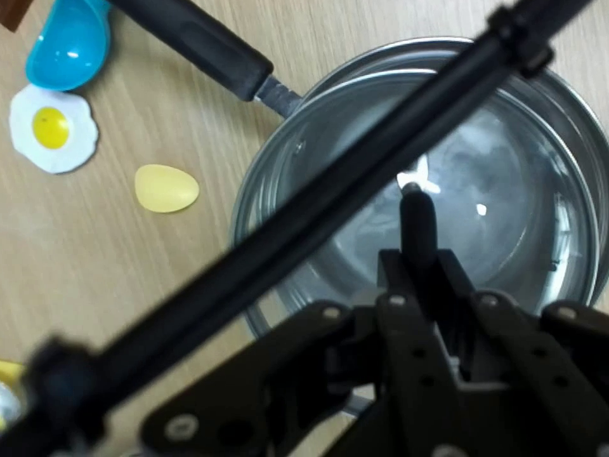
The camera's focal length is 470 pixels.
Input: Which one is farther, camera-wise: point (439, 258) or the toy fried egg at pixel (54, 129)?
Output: The toy fried egg at pixel (54, 129) is deeper.
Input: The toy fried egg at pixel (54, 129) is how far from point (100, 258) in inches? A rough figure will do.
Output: My estimate is 4 in.
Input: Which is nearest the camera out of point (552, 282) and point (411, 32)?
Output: Point (552, 282) sits closer.
